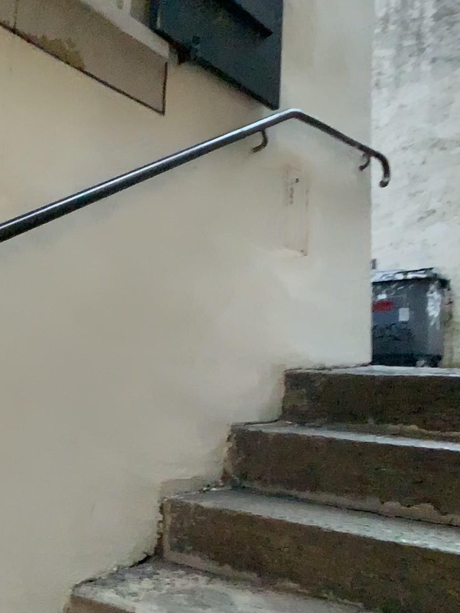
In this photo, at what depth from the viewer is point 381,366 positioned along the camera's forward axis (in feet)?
7.96

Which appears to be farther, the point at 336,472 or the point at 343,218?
the point at 343,218

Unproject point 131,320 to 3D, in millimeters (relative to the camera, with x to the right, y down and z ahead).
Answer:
(-252, 37, 1931)

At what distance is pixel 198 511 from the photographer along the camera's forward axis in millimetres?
1893

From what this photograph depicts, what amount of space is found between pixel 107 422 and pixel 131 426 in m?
0.10

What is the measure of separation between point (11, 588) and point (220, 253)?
1.11 meters

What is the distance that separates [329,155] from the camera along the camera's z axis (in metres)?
2.82

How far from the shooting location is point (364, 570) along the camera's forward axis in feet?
5.21

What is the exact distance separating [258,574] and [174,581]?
0.19 metres

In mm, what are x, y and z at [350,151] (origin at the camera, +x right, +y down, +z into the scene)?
(468, -602, 2924)

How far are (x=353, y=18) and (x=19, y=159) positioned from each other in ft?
6.52

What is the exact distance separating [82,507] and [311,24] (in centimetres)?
195

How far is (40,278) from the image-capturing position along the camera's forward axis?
1.67m

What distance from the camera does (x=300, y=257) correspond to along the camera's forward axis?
267cm

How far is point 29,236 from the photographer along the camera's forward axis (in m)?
1.64

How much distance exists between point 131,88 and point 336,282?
1248 mm

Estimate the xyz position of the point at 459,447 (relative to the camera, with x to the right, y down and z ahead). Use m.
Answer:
(0.55, 0.34, 1.80)

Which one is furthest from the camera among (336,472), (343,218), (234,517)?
(343,218)

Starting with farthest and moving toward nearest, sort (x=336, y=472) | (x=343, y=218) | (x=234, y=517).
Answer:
1. (x=343, y=218)
2. (x=336, y=472)
3. (x=234, y=517)

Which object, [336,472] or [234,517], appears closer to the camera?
[234,517]

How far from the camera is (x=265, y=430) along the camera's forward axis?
2175 millimetres

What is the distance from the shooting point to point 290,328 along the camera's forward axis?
2.58 m

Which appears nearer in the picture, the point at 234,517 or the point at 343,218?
the point at 234,517
